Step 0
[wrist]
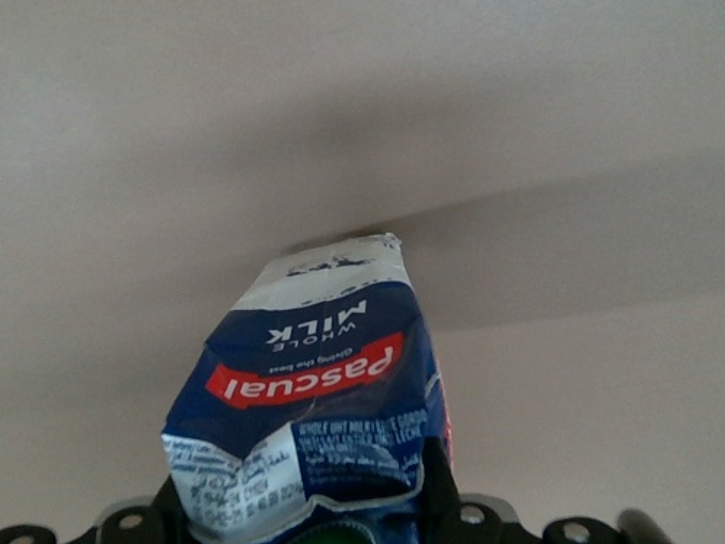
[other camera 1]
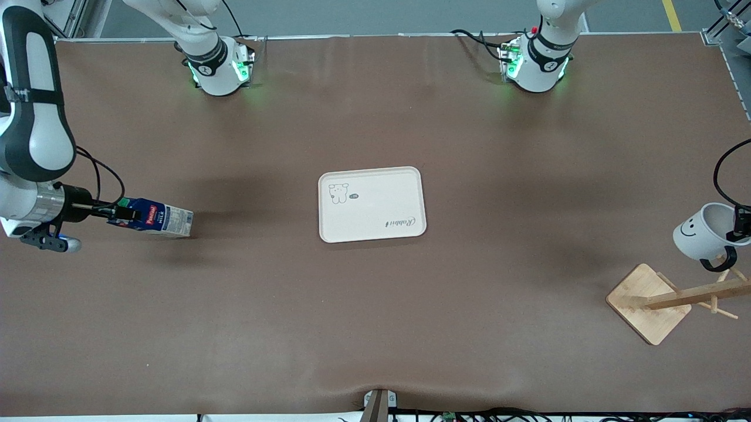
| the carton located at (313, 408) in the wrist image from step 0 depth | 13.6 cm |
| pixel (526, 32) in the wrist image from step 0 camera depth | 28.4 cm |
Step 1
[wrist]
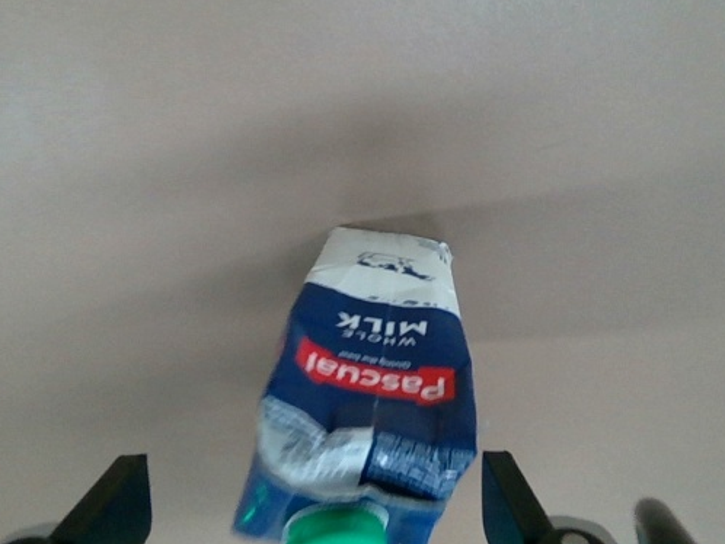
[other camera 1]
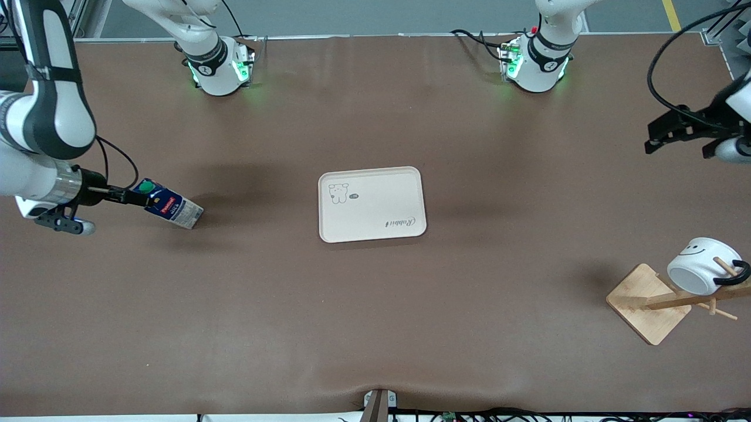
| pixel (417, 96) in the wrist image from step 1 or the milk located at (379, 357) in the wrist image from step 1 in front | The milk located at (379, 357) in the wrist image from step 1 |
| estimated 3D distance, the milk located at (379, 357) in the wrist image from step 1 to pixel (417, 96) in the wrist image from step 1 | 17.5 cm |
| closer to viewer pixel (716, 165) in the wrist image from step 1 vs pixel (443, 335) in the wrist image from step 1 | Pixel (443, 335) in the wrist image from step 1 |
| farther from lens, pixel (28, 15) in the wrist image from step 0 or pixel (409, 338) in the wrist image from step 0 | Pixel (28, 15) in the wrist image from step 0 |
